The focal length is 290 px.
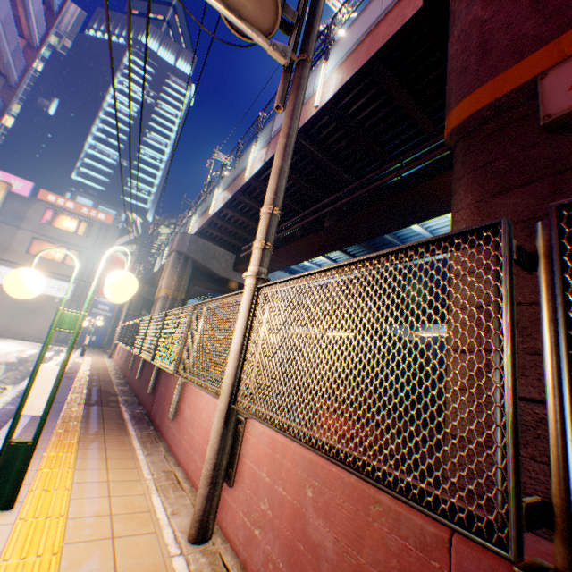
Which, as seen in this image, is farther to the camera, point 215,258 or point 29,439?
point 215,258

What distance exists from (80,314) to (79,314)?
2cm

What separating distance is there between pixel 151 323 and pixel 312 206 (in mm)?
9446

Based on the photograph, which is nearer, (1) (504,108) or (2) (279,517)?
(2) (279,517)

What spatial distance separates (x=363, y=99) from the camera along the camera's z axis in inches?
340

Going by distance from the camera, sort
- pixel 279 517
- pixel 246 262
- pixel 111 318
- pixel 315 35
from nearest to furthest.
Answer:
pixel 279 517 < pixel 315 35 < pixel 246 262 < pixel 111 318

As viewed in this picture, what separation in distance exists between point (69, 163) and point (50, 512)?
64.9m

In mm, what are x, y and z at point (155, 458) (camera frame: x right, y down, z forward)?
(-1803, 2369, 3938)

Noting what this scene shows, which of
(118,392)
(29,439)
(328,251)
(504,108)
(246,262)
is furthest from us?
(246,262)

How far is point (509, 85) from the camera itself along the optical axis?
122 inches

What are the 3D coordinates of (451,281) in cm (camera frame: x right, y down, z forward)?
(181, -4, 313)

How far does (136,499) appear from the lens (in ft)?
9.46

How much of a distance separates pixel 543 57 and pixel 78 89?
73.1 m

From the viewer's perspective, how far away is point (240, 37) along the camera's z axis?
3824mm

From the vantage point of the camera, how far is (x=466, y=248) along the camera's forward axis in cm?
129

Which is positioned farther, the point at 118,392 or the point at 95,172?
the point at 95,172

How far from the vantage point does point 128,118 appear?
57062mm

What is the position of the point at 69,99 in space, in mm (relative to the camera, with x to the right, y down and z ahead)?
(-39335, -33820, 51906)

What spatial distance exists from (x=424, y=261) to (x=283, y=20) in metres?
12.9

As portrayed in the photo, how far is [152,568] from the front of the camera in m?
2.04

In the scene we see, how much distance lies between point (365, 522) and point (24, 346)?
23934 millimetres

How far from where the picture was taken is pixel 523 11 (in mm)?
3236

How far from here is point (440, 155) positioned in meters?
8.49
